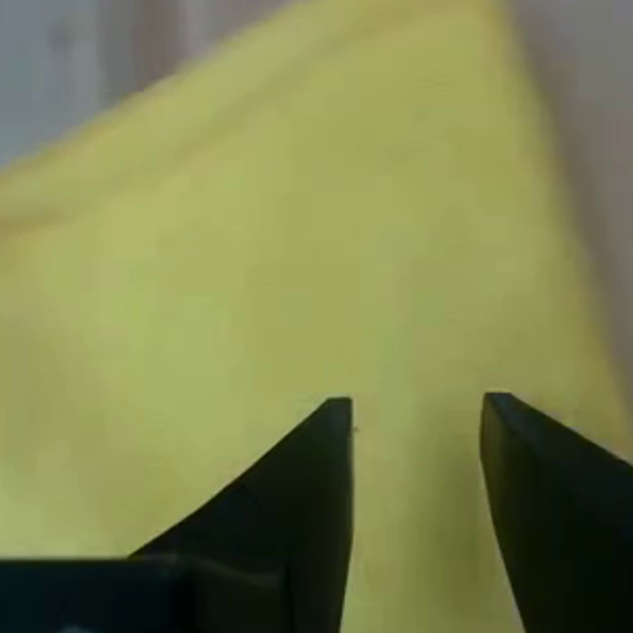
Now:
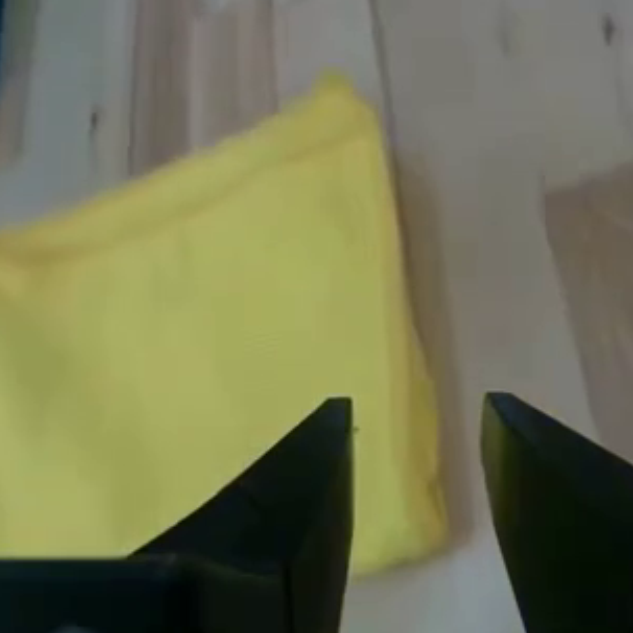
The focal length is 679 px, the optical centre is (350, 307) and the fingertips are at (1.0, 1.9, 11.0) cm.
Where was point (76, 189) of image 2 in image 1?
[43, 130]
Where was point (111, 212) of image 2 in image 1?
[85, 154]
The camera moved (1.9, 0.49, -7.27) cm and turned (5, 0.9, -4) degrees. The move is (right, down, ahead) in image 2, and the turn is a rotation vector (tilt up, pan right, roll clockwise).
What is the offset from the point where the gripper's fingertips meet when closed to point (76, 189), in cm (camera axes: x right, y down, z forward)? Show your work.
In image 1: (43, 130)
Lens distortion: small
Without the rotation = (43, 130) rotated by (-5, -0.9, 4) degrees = (47, 170)
Disparity in x = 47 - 76 = -29 px
Pixels from centre = 47 - 350 = -303 px
Depth = (focal length * move right - pixels from centre * move ahead) / disparity = (679 * 1.9 - (-303) * (-7.27)) / (-29) = (1290.1 - 2202.81) / (-29) = -912.71 / (-29) = 31.5 cm
Right of the camera = (x - centre x) * depth / focal length = (76 - 350) * 31.5 / 679 = -12.7 cm
Down from the camera = (y - centre y) * depth / focal length = (189 - 307) * 31.5 / 679 = -5.5 cm
From the fingertips = (right, down, depth) - fingertips = (-12.7, -5.5, 31.5) - (1.0, 1.9, 11.0) = (-13.7, -7.4, 20.5) cm
Between the fingers? no
